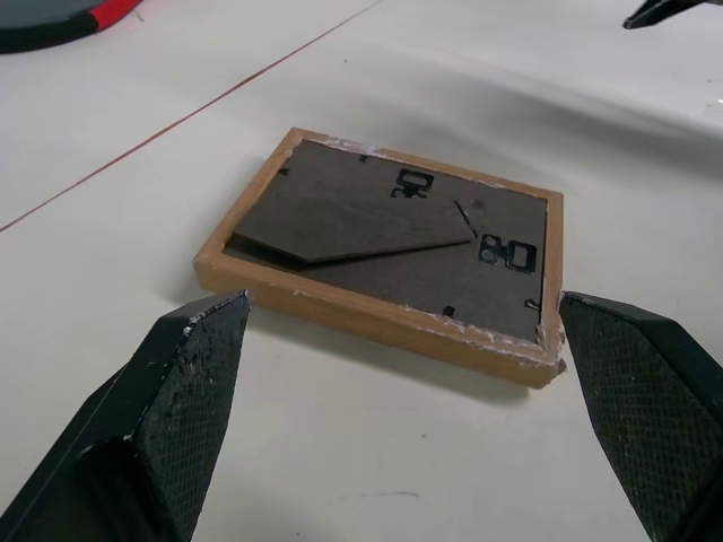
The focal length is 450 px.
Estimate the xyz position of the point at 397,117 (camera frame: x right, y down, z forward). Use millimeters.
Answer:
(25, -111, 321)

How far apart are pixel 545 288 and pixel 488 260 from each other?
2.8 cm

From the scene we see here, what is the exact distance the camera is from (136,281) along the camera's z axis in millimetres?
211

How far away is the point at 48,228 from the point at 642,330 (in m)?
0.255

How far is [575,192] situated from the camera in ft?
0.922

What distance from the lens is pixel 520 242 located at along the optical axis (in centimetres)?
21.6

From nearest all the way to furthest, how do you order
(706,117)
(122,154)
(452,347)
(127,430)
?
(127,430)
(452,347)
(122,154)
(706,117)

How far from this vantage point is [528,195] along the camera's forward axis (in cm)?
23.8

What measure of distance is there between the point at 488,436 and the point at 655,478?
0.115 meters

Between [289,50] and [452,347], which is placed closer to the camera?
[452,347]

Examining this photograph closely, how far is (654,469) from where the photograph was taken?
2.68 inches

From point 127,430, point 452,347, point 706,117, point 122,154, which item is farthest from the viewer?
point 706,117

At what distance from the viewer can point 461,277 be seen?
0.656 ft

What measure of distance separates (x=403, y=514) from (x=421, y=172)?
0.542 ft

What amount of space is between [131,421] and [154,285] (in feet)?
0.556

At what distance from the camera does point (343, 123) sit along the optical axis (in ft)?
1.017

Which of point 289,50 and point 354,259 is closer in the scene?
point 354,259

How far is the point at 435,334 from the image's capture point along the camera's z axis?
180mm

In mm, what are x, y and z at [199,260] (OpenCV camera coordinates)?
(-71, -5, 195)

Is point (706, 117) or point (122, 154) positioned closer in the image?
point (122, 154)

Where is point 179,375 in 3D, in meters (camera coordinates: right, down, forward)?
(-0.027, 0.015, 0.066)

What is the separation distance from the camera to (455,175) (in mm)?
242

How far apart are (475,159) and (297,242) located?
0.154m
